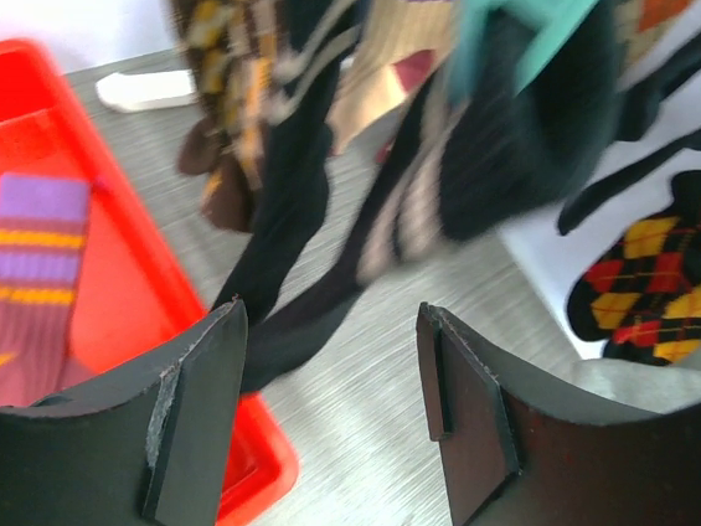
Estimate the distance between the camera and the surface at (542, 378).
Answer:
9.0 cm
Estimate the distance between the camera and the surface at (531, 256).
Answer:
56.2 cm
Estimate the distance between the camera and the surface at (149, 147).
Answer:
49.2 cm
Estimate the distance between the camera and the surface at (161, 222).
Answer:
46.8 cm
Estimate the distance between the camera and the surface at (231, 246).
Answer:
48.1 cm
